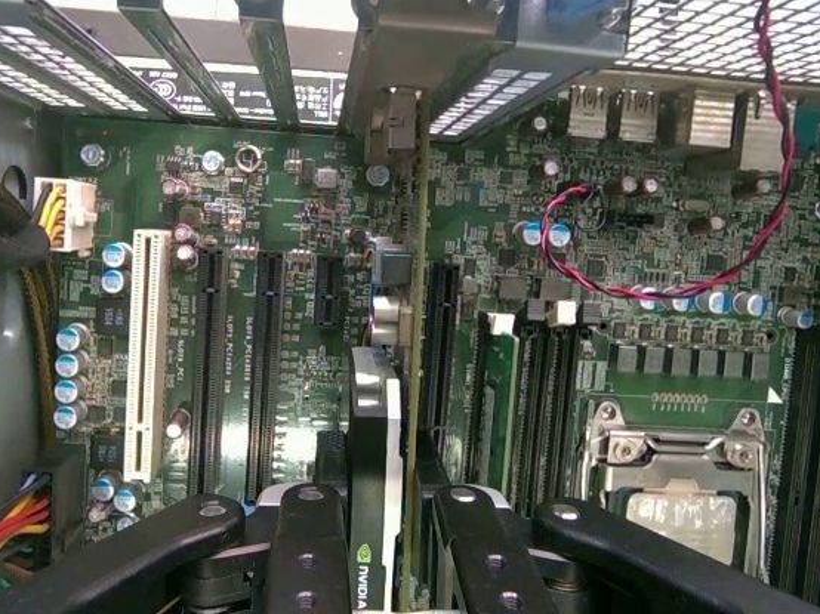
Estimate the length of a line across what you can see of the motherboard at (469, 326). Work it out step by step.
Physical span ≈ 27.7 cm
Edge pixels: (59, 303), (795, 345)
Apparent span = √((795 - 59)² + (345 - 303)²) = 737 px
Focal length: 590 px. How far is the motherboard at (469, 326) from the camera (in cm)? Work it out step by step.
Distance from the camera = focal length × physical span / apparent span = 590 × 27.7 / 737 = 22.2 cm
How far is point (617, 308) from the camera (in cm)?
21.8
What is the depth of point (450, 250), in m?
0.21
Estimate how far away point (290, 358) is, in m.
0.21
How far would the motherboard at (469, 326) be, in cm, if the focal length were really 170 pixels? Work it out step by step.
Distance from the camera = focal length × physical span / apparent span = 170 × 27.7 / 737 = 6.4 cm
